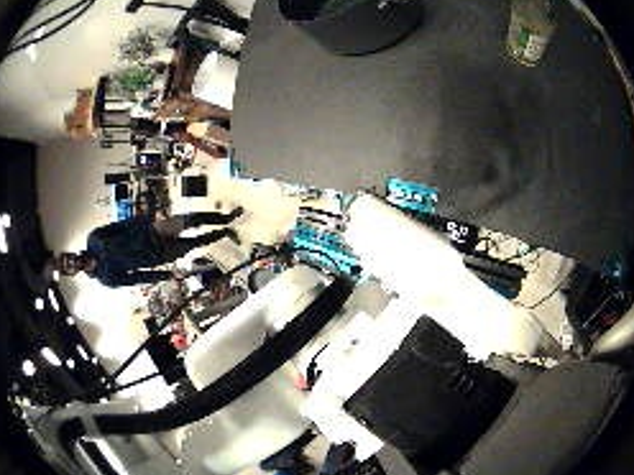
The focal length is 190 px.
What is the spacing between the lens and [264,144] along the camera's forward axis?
0.51 metres

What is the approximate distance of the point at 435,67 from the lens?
0.24 m

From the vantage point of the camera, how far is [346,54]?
315 millimetres

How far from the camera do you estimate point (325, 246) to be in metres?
0.58

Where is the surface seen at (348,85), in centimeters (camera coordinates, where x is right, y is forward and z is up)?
(6.9, 34.2, 31.8)

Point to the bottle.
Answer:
[530, 21]

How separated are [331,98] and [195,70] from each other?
1.18m

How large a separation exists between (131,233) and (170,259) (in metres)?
0.42

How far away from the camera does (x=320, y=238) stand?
580 millimetres

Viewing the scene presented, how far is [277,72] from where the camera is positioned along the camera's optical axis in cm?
43.5

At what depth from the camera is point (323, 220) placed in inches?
21.96

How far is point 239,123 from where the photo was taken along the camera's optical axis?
55.8 cm

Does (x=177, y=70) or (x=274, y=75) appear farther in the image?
(x=177, y=70)

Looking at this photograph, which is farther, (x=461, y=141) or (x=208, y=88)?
(x=208, y=88)

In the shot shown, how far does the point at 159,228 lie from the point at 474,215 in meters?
1.90

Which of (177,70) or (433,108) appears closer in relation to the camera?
(433,108)

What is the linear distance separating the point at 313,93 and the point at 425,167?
12.09 inches

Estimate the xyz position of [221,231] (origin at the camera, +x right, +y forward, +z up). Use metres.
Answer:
(-1.031, 1.995, 0.060)
